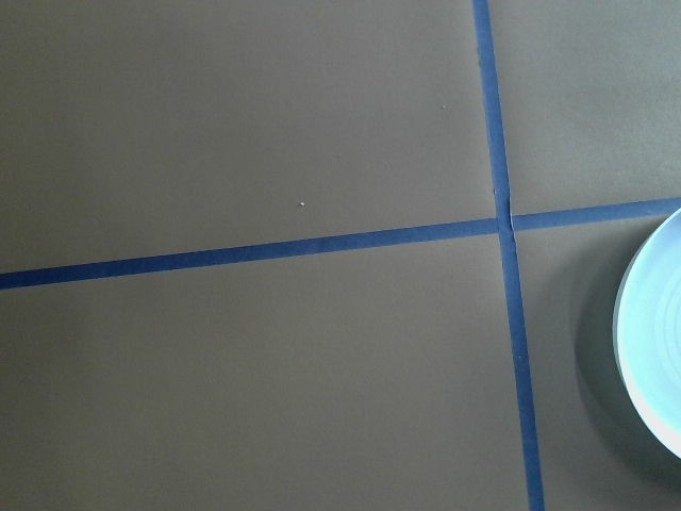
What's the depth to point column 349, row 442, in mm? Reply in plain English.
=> The range from the camera to point column 349, row 442 is 318 mm.
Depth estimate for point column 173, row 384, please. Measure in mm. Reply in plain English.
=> Point column 173, row 384 lies at roughly 317 mm from the camera.
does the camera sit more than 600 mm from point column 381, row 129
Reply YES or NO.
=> NO
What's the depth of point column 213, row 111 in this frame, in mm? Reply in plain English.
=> The z-distance from the camera to point column 213, row 111 is 318 mm.
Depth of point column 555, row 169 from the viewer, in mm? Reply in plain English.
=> Measured from the camera, point column 555, row 169 is 320 mm away.
